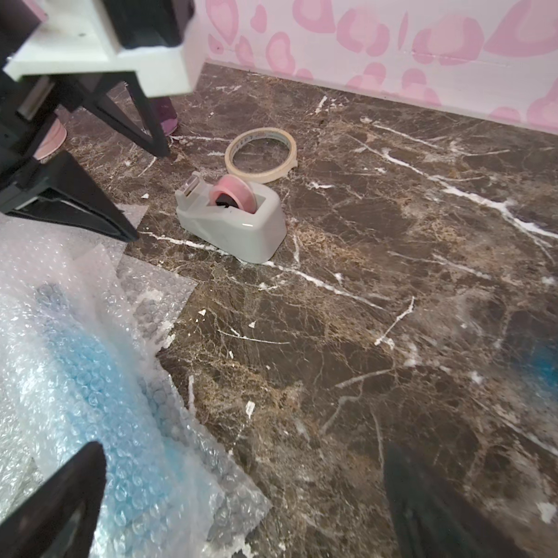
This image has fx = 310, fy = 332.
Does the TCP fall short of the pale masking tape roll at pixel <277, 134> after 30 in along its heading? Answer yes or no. no
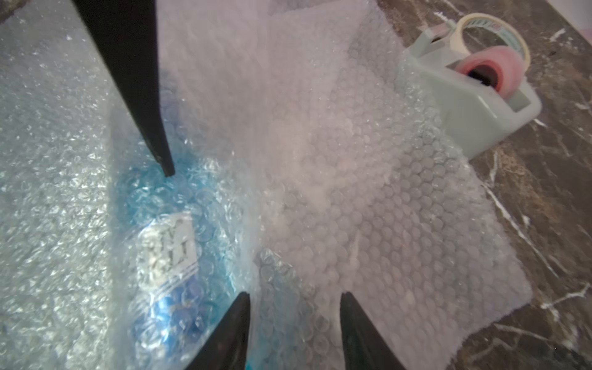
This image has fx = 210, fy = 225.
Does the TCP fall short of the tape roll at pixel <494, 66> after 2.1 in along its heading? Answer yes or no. yes
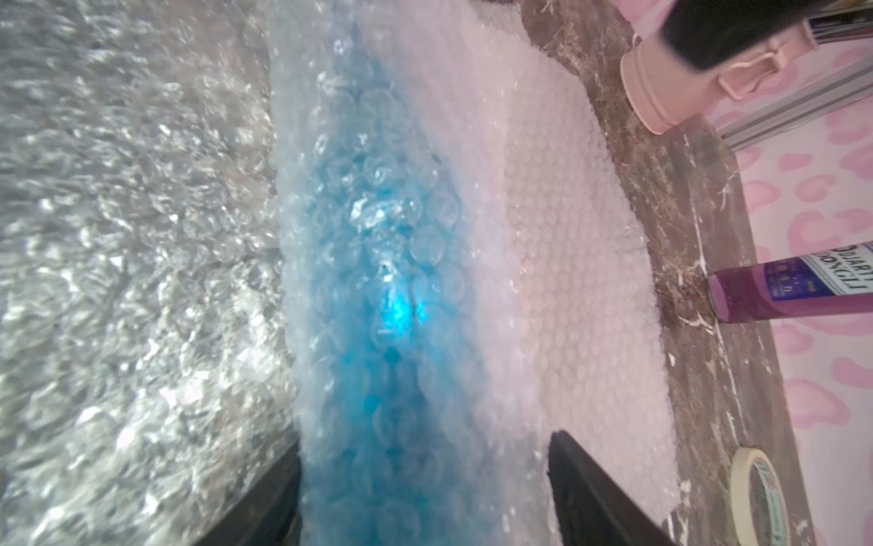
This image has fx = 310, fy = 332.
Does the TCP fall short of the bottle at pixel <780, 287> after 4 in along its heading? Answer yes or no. yes
